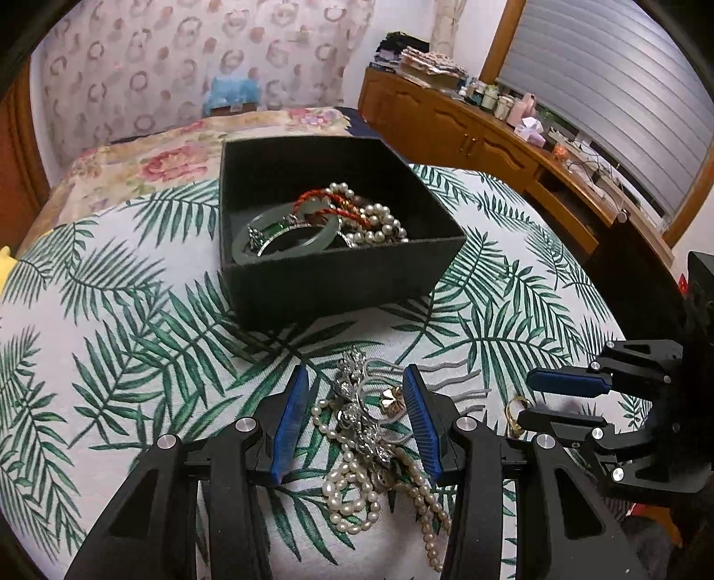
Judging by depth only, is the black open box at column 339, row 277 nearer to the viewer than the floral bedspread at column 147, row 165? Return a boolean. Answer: True
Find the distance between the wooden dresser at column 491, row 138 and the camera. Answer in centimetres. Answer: I'd estimate 102.3 cm.
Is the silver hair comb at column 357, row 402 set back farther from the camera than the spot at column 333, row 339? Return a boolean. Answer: False
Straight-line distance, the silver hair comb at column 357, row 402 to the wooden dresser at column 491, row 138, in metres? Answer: The distance is about 1.382 m.
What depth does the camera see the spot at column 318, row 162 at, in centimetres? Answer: About 19.5 cm.
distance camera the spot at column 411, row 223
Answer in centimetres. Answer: The camera is 18.7 cm from the spot at column 411, row 223.
